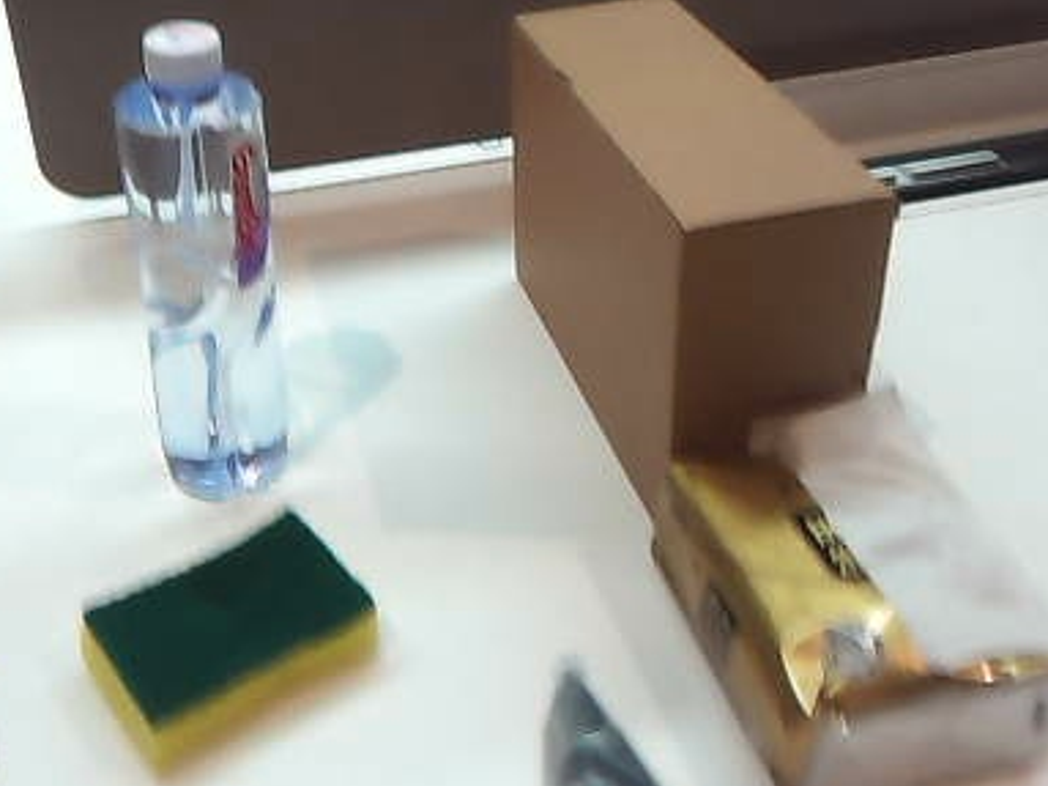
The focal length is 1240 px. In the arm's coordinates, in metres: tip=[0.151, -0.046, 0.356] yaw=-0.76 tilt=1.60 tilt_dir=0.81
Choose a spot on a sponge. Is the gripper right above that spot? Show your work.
Sponge: pixel (233, 636)
Where the gripper would land: below the picture
Gap right in the picture ≈ -0.079 m
Gap up in the picture ≈ 0.303 m
Picture right, in the arm's axes = (cos(yaw), sin(yaw)) = (cos(-0.76), sin(-0.76)) = (0.725, -0.689)
Picture up, in the arm's axes = (-sin(yaw), cos(yaw)) = (0.689, 0.725)
Move = gap right × picture right + gap up × picture up = -0.079 × (0.725, -0.689) + 0.303 × (0.689, 0.725) = (0.151, 0.274) m
Goal = tip + move = (0.151, -0.046) + (0.151, 0.274) = (0.302, 0.228) m
Distance to move = √(0.151² + 0.274²) = 0.313 m
Lined up (within 0.02 m)? 0.313 ≥ 0.02, so no
